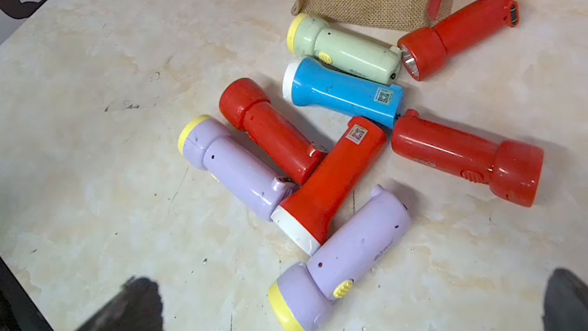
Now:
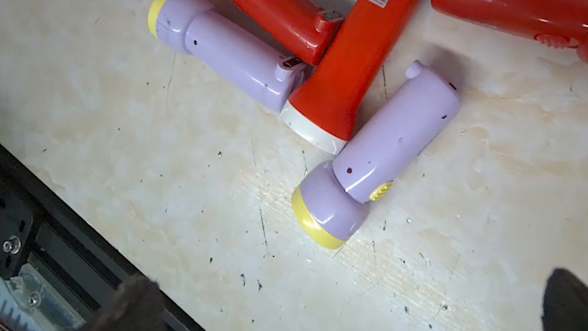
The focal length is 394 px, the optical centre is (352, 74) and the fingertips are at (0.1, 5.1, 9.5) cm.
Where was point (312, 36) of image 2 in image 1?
[304, 160]
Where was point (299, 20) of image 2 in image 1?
[296, 147]
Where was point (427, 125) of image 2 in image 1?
[384, 231]
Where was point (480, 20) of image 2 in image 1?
[424, 160]
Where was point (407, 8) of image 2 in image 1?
[375, 148]
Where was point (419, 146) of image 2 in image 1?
[376, 250]
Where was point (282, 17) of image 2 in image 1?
[284, 144]
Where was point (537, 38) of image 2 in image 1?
[462, 174]
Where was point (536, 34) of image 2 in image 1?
[461, 170]
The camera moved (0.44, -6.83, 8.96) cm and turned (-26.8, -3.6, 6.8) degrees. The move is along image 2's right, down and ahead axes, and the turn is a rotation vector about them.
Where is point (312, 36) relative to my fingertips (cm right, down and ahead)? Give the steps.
In image 1: (304, 160)
Lens distortion: small, but non-square pixels can throw off triangulation
Depth: about 26.0 cm
Right of the camera: about -2.6 cm
Down from the camera: about -2.3 cm
Offset = (right, down, depth) - fingertips = (-2.6, -2.3, 26.0) - (0.1, 5.1, 9.5) = (-2.7, -7.4, 16.5) cm
Between the fingers? no
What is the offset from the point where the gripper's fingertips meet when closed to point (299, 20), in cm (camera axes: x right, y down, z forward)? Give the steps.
In image 1: (296, 147)
Lens distortion: small, but non-square pixels can throw off triangulation
Depth: about 26.3 cm
Right of the camera: about -3.5 cm
Down from the camera: about -3.3 cm
Offset = (right, down, depth) - fingertips = (-3.5, -3.3, 26.3) - (0.1, 5.1, 9.5) = (-3.6, -8.4, 16.8) cm
Between the fingers? no
